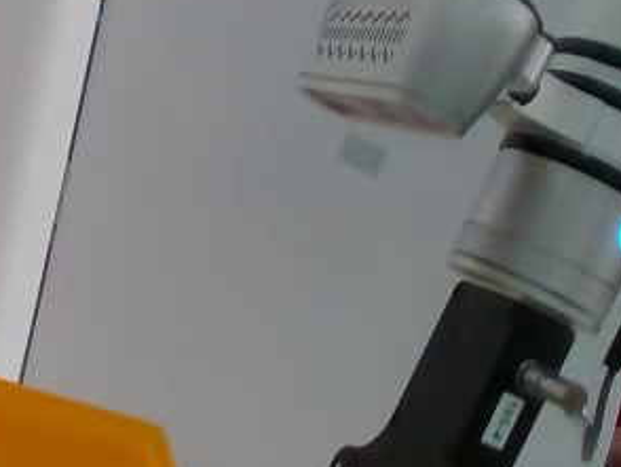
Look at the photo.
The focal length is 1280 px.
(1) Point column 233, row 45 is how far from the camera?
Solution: 85.7 cm
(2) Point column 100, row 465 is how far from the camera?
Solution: 52.9 cm
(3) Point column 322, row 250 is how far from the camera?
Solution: 85.0 cm
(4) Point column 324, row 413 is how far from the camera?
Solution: 85.1 cm
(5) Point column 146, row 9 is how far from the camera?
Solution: 86.6 cm
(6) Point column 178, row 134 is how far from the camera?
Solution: 86.6 cm
